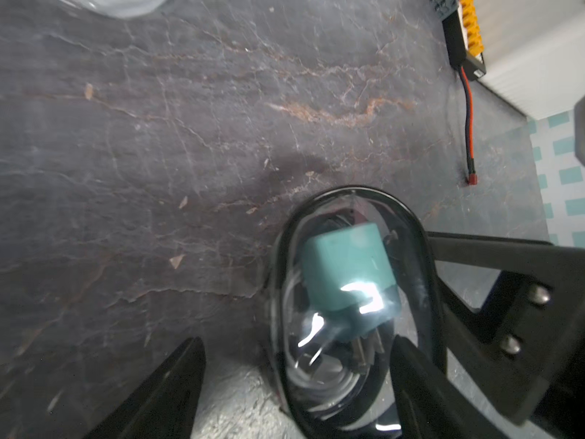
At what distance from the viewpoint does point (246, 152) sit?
0.437ft

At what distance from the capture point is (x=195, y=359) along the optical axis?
0.09 metres

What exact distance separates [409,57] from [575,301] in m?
0.26

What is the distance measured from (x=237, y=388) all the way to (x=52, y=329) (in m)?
0.07

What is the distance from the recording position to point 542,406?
9.2 cm

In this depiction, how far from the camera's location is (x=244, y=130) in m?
0.13

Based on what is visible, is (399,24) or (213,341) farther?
(399,24)

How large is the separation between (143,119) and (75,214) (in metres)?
0.05

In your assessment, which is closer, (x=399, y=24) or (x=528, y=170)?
(x=399, y=24)

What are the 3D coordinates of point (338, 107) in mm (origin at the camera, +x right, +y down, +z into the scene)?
(34, -78, 181)

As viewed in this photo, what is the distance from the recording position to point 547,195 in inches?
20.08

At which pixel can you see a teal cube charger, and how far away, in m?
(348,274), 0.104 m

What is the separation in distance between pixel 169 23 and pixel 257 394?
0.17 metres

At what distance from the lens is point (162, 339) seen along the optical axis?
0.331 feet

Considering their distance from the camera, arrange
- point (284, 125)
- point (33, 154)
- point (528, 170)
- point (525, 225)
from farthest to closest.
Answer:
point (528, 170) > point (525, 225) > point (284, 125) > point (33, 154)

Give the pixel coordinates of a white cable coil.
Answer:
[304, 383]

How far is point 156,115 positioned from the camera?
0.11 meters

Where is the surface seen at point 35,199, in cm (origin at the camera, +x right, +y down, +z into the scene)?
(-8.9, -0.7, 8.6)

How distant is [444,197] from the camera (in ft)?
0.83
